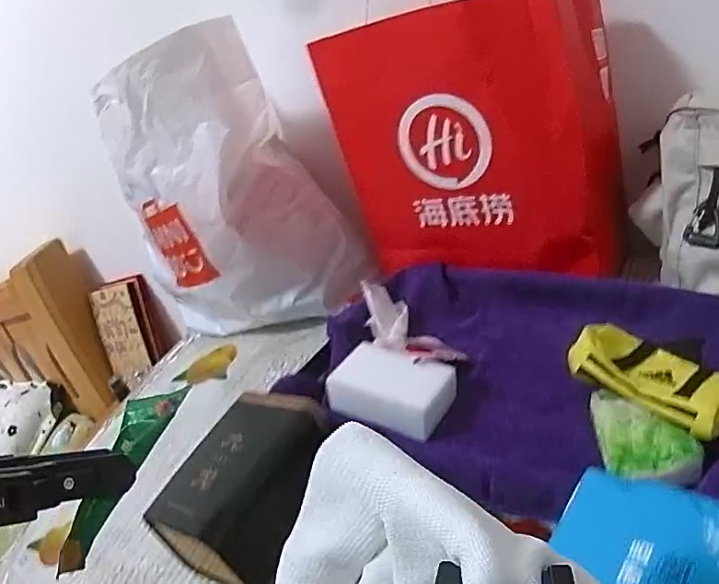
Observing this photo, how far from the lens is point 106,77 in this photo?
48.2 cm

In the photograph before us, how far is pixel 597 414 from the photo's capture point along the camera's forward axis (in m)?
0.314

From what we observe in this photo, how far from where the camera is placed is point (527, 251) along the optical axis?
0.473m

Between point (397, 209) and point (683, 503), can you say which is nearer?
point (683, 503)

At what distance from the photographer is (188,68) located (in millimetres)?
480

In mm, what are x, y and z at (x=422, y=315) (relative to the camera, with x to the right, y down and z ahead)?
(57, 21, 513)

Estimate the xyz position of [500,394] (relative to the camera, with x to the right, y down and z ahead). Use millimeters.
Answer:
(101, 74, 395)

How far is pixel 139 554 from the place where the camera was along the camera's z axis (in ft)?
1.280

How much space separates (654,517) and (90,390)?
3.623 feet

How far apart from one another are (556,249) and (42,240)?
3.519 feet

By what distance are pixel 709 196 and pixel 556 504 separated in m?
0.267

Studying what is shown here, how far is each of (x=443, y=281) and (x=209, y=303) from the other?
256 mm

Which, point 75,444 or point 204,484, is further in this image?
point 75,444

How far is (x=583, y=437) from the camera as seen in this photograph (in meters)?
0.328

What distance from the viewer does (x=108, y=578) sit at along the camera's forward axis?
14.93 inches

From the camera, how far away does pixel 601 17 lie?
43.1 centimetres

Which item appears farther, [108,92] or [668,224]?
[108,92]

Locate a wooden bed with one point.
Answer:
(32, 335)
